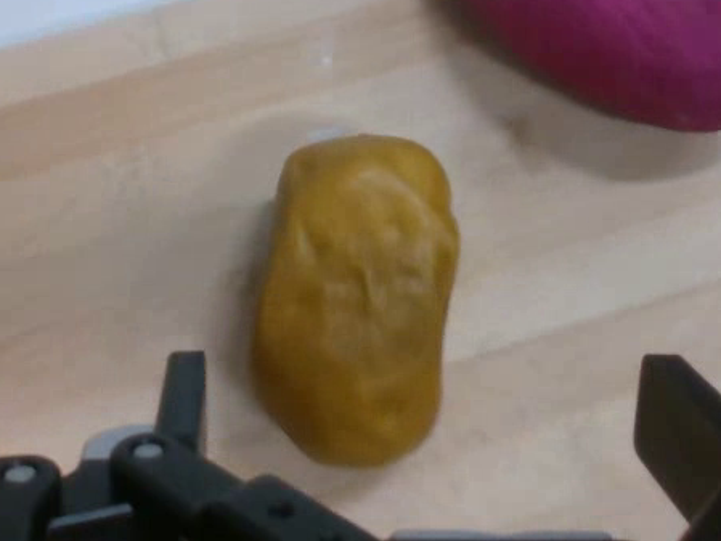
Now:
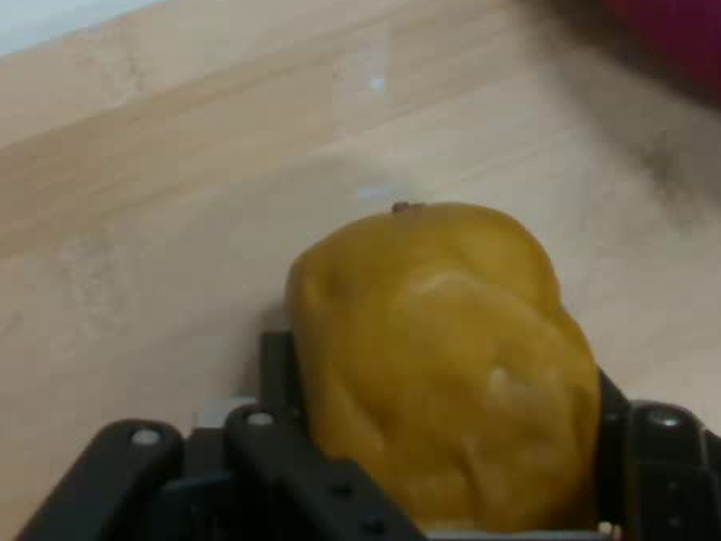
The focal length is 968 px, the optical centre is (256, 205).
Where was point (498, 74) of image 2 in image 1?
[410, 60]
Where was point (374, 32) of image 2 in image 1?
[327, 28]
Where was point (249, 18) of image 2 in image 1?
[242, 14]
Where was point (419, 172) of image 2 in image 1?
[352, 122]
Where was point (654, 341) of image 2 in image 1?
[505, 242]
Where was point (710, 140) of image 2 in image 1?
[553, 112]
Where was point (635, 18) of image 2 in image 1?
[500, 24]
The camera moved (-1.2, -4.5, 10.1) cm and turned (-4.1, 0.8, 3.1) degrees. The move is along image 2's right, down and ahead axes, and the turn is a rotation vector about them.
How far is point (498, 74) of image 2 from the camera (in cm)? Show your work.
In image 1: (410, 60)
Lens distortion: small
Without the rotation = (410, 60) rotated by (4.1, -0.8, -3.1) degrees = (388, -19)
Shift in x = 388 - 498 = -110 px
Pixels from centre = 388 - 256 = 132 px
Depth = (focal length × move right - pixels from centre × move ahead) / shift = (968 × (-1.2) - 132 × 10.1) / (-110) = (-1161.6 - 1333.2) / (-110) = -2494.8 / (-110) = 22.7 cm
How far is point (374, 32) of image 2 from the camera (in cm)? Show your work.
In image 1: (327, 28)
Lens distortion: small
Without the rotation = (327, 28) rotated by (4.1, -0.8, -3.1) degrees = (303, -48)
Shift in y = -48 - 32 = -80 px
Pixels from centre = -48 - 205 = -253 px
Depth = (focal length × move down - pixels from centre × move ahead) / shift = (968 × (-4.5) - (-253) × 10.1) / (-80) = (-4356 - (-2555.3)) / (-80) = -1800.7 / (-80) = 22.5 cm
